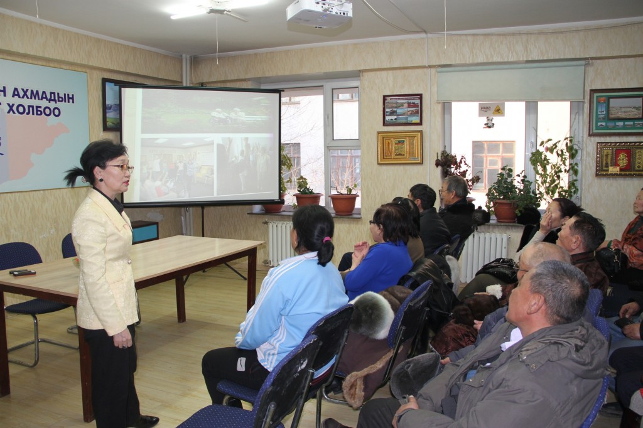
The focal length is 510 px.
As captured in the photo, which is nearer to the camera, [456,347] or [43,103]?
[456,347]

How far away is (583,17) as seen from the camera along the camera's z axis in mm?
4699

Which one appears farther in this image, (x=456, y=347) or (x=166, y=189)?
(x=166, y=189)

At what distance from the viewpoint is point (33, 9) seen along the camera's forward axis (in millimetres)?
4418

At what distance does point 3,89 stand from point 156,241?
1906 millimetres

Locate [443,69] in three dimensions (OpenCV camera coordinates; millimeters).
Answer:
(1296, -1544, 5426)

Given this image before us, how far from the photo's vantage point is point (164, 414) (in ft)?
9.52

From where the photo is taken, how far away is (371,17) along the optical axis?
4727mm

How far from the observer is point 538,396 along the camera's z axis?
4.64 ft

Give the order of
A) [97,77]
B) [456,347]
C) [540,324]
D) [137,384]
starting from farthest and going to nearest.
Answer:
[97,77] > [137,384] > [456,347] > [540,324]

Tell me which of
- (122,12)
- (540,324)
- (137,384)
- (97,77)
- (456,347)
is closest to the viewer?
(540,324)

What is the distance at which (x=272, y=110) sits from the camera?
599 centimetres

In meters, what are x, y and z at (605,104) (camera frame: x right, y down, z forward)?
(2.75, -1.06, 4.93)

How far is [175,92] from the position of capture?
18.2 ft

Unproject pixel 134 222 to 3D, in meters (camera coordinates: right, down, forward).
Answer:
(-2.09, 0.09, 5.68)

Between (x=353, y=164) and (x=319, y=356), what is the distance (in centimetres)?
436

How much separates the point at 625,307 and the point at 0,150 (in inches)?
196

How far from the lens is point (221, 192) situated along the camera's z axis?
595 cm

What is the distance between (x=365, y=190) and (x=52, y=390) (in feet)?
12.5

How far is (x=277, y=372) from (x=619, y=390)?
5.71 feet

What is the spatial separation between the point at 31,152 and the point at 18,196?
1.39 feet

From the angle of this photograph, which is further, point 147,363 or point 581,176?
point 581,176

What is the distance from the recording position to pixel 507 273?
11.7 ft
